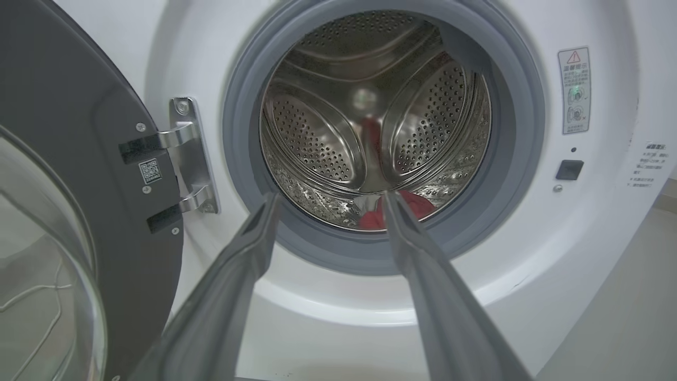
Q1. Measure the straight-line distance from the spot at pixel x=380, y=353 to the spot at pixel x=54, y=135. (Unit: cm) Answer in JSON.
A1. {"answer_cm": 48.4}

Q2. Where along the depth axis is the spot at pixel x=116, y=34, counting from the camera (cm)? Answer in JSON.
A2. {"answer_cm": 23.6}

Q3. Find the distance between the spot at pixel x=54, y=135 and the camera. (Unit: cm) Answer in JSON.
A3. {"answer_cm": 17.6}

Q4. What is the depth value of the spot at pixel x=538, y=80 (cm)? Answer in JSON.
A4. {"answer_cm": 23.8}

